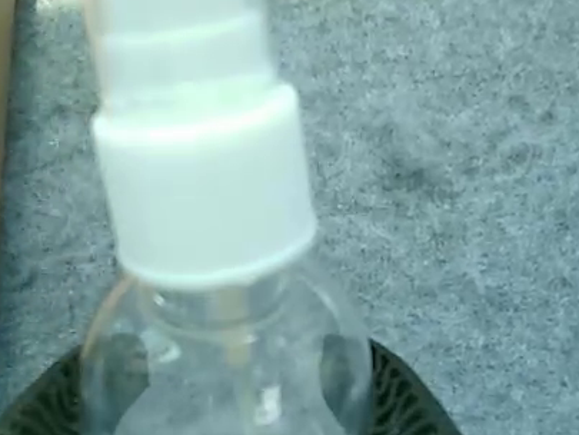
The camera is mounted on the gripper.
**Question:** Pixel x=350, y=253 or pixel x=360, y=385: which one is nearer the camera?
**Answer:** pixel x=360, y=385

**Question:** Find the real distance, not the image one, between pixel x=516, y=306 and pixel x=465, y=285. I need it in cm. Number only.
**Answer:** 1.6

**Question:** How far into the scene is pixel x=465, y=285, counting from the camera, in cm? Number only.
**Answer:** 19.0

**Question:** Quick one: depth of pixel x=516, y=306, in cm? Number only.
**Answer:** 18.9

**Question:** Give the depth of pixel x=429, y=311 relative to the camera. I need it in cm. Number only.
**Answer:** 18.7

**Question:** Estimate how far pixel x=489, y=76 lies from pixel x=360, y=385 in the physical scene. I need it in cm. Number only.
**Answer:** 14.1

